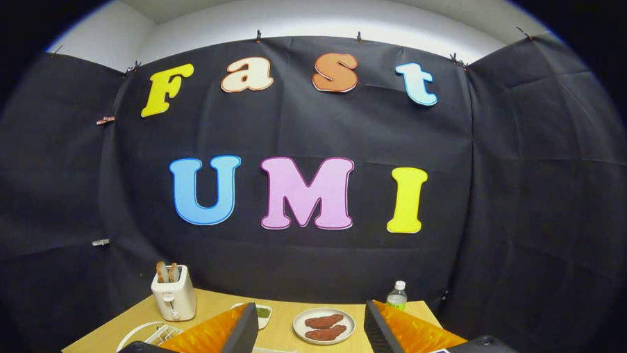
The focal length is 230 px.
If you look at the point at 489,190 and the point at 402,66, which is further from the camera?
the point at 402,66

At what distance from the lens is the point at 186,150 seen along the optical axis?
86.5 centimetres

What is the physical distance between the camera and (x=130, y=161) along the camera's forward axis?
0.865 meters

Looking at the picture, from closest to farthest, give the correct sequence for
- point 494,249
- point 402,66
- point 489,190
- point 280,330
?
point 280,330
point 494,249
point 489,190
point 402,66

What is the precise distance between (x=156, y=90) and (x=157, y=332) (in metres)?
1.202

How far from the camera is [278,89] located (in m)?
0.881

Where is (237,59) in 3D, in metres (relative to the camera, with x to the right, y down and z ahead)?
(-0.345, -0.652, 0.900)

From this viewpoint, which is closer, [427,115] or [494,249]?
[494,249]

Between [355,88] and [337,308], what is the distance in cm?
98.6

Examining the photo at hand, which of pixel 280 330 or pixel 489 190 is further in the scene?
pixel 489 190

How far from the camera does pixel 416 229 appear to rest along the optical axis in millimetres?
841

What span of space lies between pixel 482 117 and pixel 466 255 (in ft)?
2.434

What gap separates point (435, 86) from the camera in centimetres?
88.7

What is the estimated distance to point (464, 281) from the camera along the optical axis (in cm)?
75.5

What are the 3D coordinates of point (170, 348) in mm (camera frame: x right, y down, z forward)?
(-64, 80, 55)

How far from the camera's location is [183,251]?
0.833 m

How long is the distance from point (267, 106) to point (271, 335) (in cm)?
94.1

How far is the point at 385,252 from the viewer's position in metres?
0.833

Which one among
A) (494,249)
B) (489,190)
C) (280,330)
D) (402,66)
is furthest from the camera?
(402,66)

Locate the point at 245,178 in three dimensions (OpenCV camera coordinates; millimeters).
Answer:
(-261, 2, 853)

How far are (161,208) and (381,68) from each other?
1.205 m

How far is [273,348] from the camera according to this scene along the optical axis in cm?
44.5

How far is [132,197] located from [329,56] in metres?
1.184
